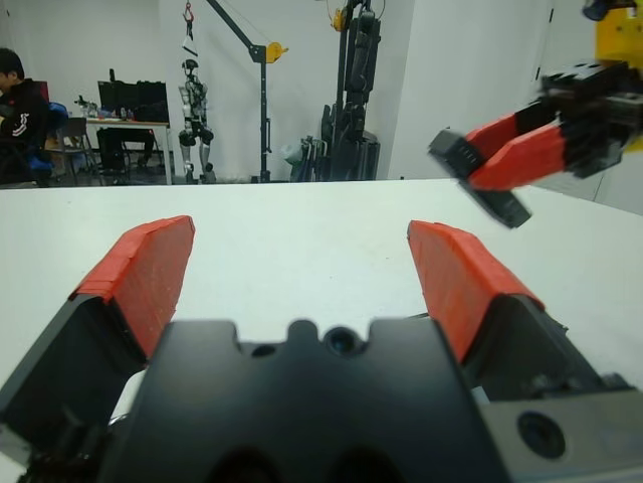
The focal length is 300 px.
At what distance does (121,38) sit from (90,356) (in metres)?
3.894

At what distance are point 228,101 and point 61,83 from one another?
171.9 cm

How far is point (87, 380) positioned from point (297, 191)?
1.938ft

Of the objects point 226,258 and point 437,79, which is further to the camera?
point 437,79

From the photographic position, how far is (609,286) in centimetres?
35.2

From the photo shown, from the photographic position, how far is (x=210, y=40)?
101.57 inches

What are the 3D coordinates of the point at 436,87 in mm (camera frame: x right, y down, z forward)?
(1154, -1428, 2594)

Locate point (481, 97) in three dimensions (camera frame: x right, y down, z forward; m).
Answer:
(1.612, -1.401, 2.702)

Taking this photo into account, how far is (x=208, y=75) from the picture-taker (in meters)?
2.679

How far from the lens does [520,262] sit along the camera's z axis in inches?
15.26

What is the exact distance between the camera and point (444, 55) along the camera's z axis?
250.3cm

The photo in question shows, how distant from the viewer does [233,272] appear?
0.306 meters

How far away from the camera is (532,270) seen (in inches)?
14.52

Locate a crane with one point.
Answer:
[242,41]

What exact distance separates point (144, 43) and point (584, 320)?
12.599 ft

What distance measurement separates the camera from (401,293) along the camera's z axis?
0.982ft

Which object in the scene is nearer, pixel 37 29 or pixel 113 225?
pixel 113 225

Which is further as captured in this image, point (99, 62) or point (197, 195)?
point (99, 62)
